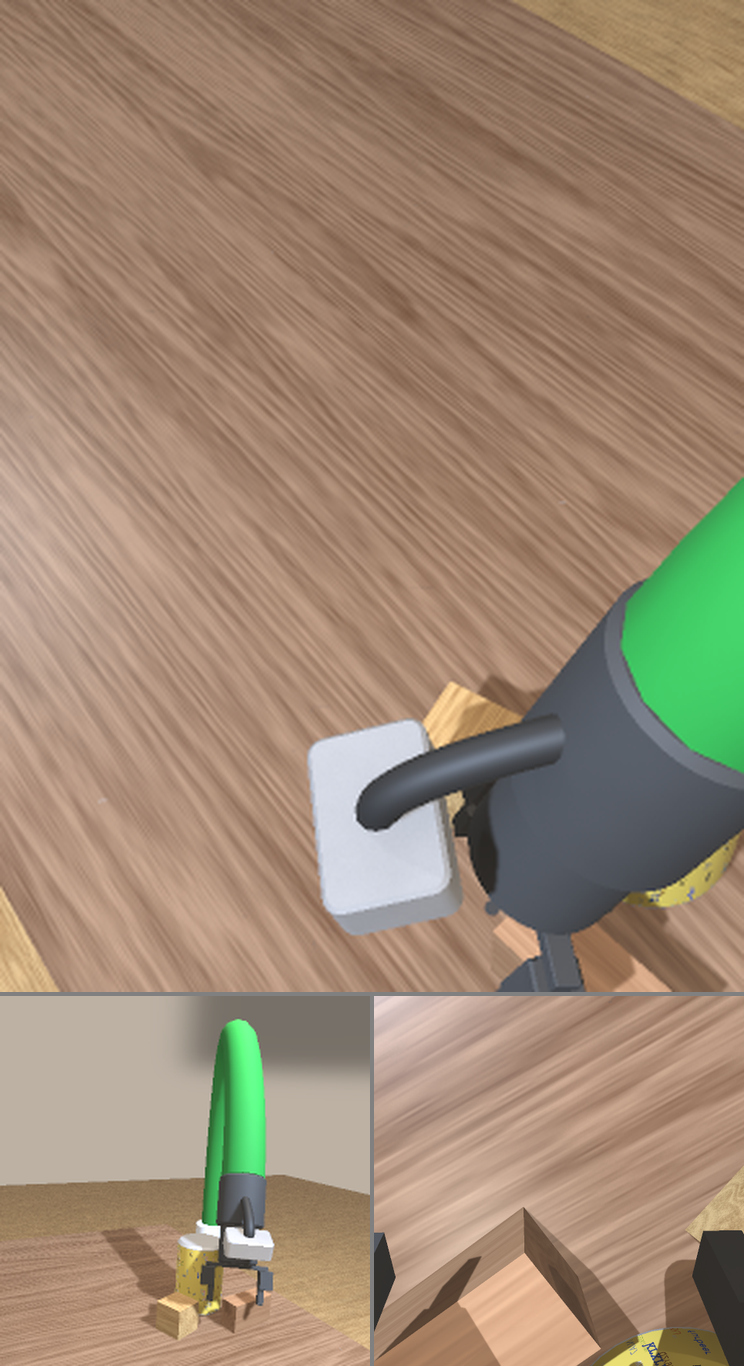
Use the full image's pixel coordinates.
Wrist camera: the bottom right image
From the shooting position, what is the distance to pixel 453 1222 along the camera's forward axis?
13.4 centimetres

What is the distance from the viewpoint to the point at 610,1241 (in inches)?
5.50

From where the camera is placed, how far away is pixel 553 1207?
5.35 inches

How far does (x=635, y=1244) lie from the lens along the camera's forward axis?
141 mm

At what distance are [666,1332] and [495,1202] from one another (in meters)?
0.069

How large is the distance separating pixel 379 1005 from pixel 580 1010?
57mm

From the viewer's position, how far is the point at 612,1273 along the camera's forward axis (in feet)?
0.465

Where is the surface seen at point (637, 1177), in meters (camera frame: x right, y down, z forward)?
(0.025, -0.001, 0.136)

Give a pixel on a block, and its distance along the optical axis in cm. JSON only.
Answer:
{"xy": [491, 1308], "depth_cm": 9.7}

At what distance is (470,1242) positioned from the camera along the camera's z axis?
0.136 meters

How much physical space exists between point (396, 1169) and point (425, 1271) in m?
0.034

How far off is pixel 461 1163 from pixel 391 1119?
0.080 feet

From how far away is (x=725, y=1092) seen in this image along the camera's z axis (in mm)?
134

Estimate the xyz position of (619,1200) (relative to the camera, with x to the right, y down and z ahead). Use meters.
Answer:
(0.019, 0.006, 0.137)

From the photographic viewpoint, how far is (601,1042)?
0.128 m
